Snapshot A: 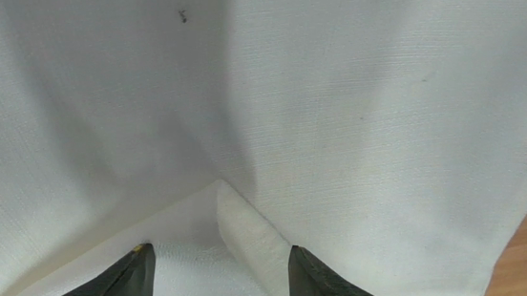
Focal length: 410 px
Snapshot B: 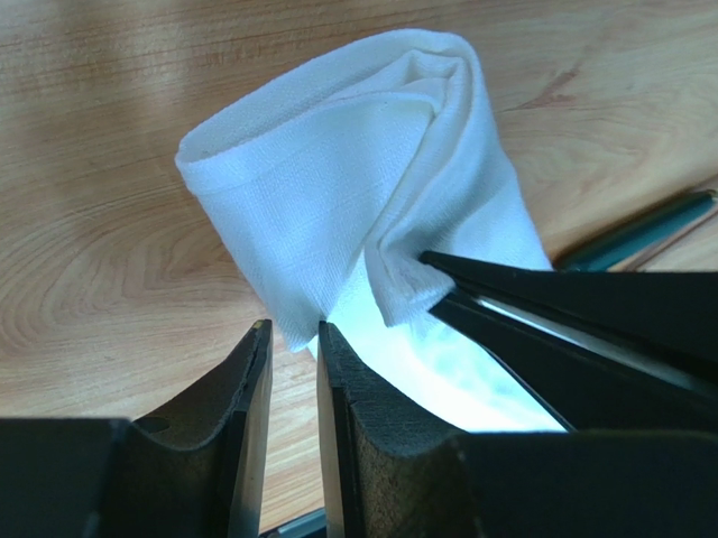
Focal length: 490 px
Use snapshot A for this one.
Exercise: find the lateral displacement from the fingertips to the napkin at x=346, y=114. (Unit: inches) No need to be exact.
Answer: Just about 2 inches right.
